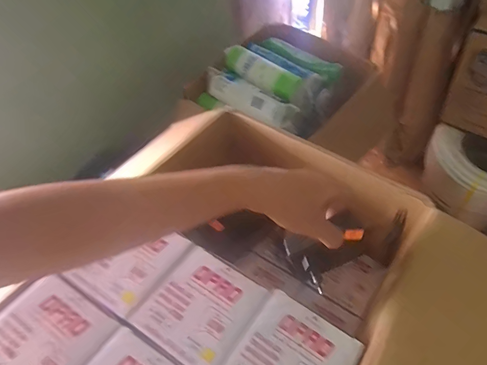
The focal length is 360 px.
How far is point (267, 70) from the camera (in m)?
1.022
